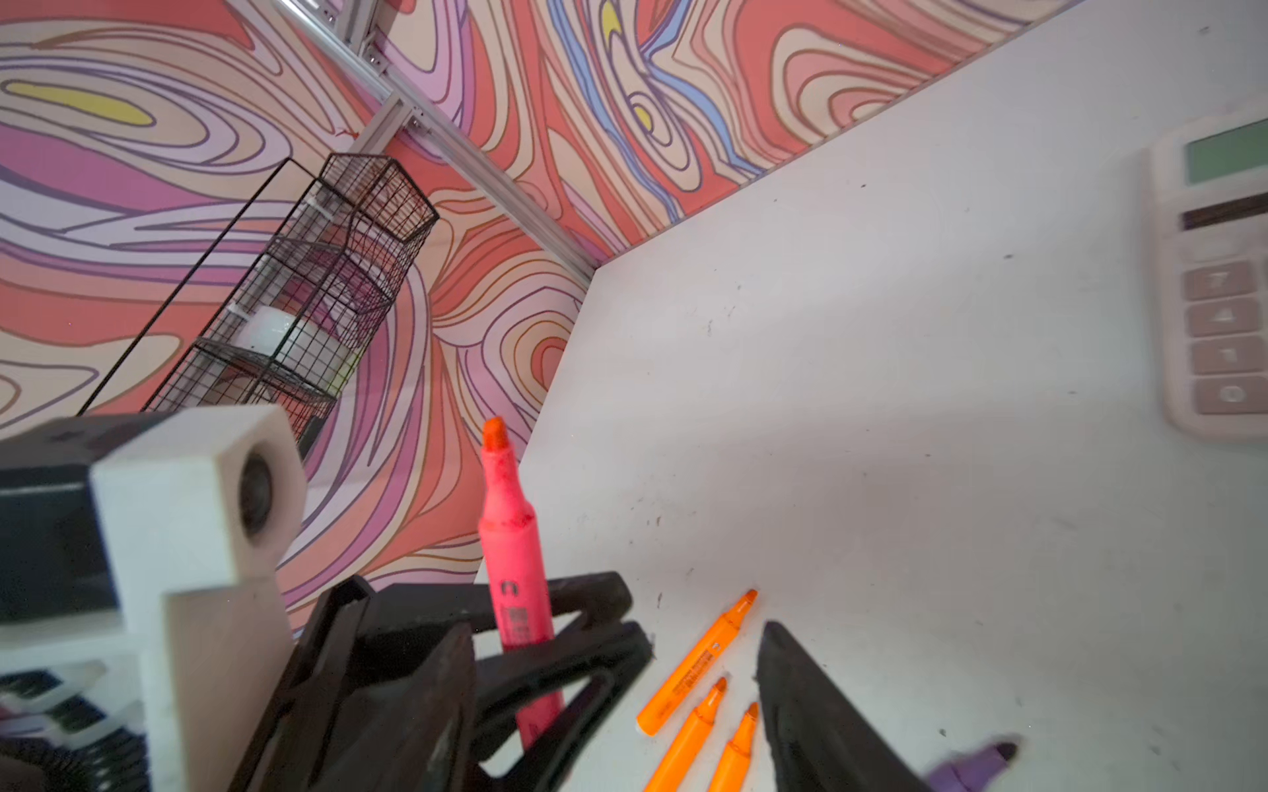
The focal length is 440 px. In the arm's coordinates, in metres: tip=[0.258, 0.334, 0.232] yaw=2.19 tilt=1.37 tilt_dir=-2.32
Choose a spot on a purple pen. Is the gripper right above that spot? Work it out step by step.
Purple pen: pixel (981, 761)
Spot straight below the gripper: (944, 775)
Error right in the picture ~ 0.018 m
Error up in the picture ~ 0.002 m
Picture right, in the arm's axes = (cos(yaw), sin(yaw)) = (cos(2.19), sin(2.19)) = (-0.580, 0.814)
Picture up, in the arm's axes = (-sin(yaw), cos(yaw)) = (-0.814, -0.580)
Move = error right * picture right + error up * picture up = 0.018 * (-0.580, 0.814) + 0.002 * (-0.814, -0.580) = (-0.012, 0.013) m
Target = tip + move = (0.258, 0.334) + (-0.012, 0.013) = (0.246, 0.347) m
Length of the move = sqrt((-0.012)**2 + 0.013**2) = 0.018 m
Lined up (within 0.02 m)? 0.018 < 0.02, so yes
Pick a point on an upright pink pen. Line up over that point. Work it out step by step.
Upright pink pen: pixel (510, 548)
Spot straight below the gripper: (944, 775)
Error right in the picture ~ -0.017 m
Error up in the picture ~ 0.023 m
Picture right, in the arm's axes = (cos(yaw), sin(yaw)) = (cos(2.19), sin(2.19)) = (-0.580, 0.814)
Picture up, in the arm's axes = (-sin(yaw), cos(yaw)) = (-0.814, -0.580)
Move = error right * picture right + error up * picture up = -0.017 * (-0.580, 0.814) + 0.023 * (-0.814, -0.580) = (-0.009, -0.027) m
Target = tip + move = (0.258, 0.334) + (-0.009, -0.027) = (0.249, 0.307) m
Length of the move = sqrt((-0.009)**2 + (-0.027)**2) = 0.028 m
Lined up before moving (within 0.02 m)? 0.028 >= 0.02, so no
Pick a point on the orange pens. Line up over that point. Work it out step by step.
Orange pens: pixel (692, 668)
Spot straight below the gripper: (944, 775)
Error right in the picture ~ -0.120 m
Error up in the picture ~ 0.065 m
Picture right, in the arm's axes = (cos(yaw), sin(yaw)) = (cos(2.19), sin(2.19)) = (-0.580, 0.814)
Picture up, in the arm's axes = (-sin(yaw), cos(yaw)) = (-0.814, -0.580)
Move = error right * picture right + error up * picture up = -0.120 * (-0.580, 0.814) + 0.065 * (-0.814, -0.580) = (0.017, -0.135) m
Target = tip + move = (0.258, 0.334) + (0.017, -0.135) = (0.275, 0.199) m
Length of the move = sqrt(0.017**2 + (-0.135)**2) = 0.136 m
Lined up before moving (within 0.02 m)? 0.136 >= 0.02, so no
